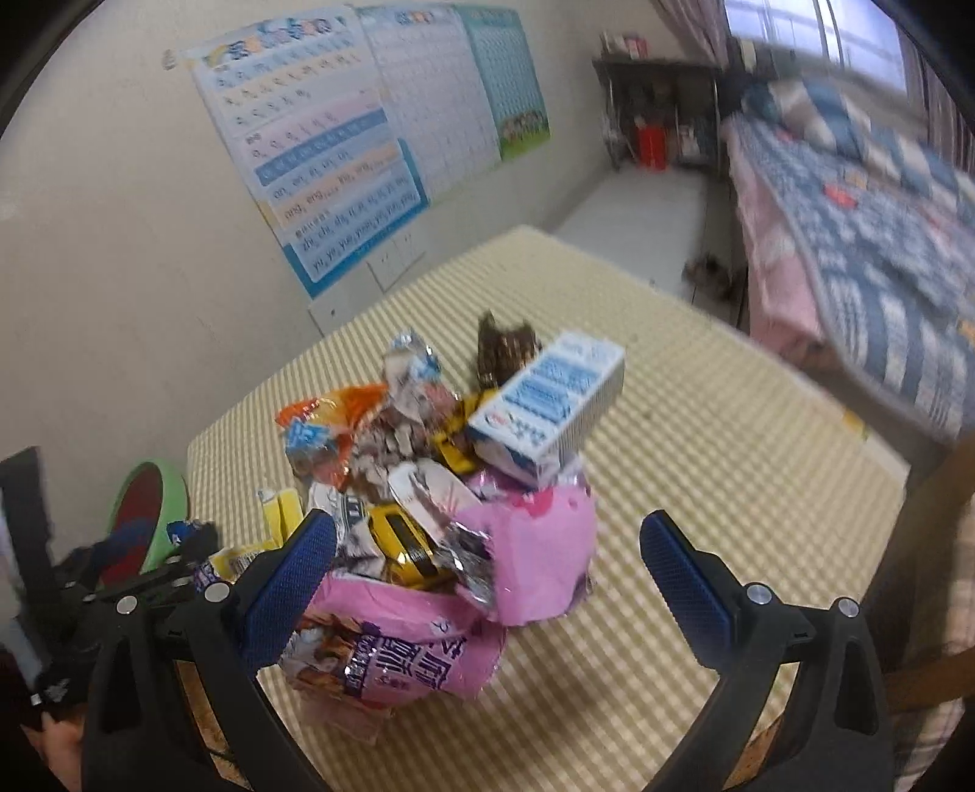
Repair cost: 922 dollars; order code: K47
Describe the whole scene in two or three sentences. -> Two dark gripper fingers reach over a table with a cream and tan checked covering, where colourful empty packets and a white-and-blue carton are heaped together. Printed learning charts hang on the pale wall to the left. A bed with a blue patterned cover stands by a window on the right, with a dark shelf in the far corner.
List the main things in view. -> Wrappers, carton, table, wall charts, bed, shelf, window, gripper
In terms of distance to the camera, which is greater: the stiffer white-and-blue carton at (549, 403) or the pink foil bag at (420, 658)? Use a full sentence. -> Of the pair the stiffer white-and-blue carton at (549, 403) and the pink foil bag at (420, 658), the one farther out is the stiffer white-and-blue carton.
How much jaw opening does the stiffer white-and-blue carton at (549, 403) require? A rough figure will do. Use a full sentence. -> From the image, the width of the stiffer white-and-blue carton at (549, 403) is estimated at 0.06m.
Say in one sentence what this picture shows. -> A gripper is held over a table with a checked covering, where a pile of crumpled wrappers and a small carton lie in a bedroom.
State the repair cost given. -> 922 dollars
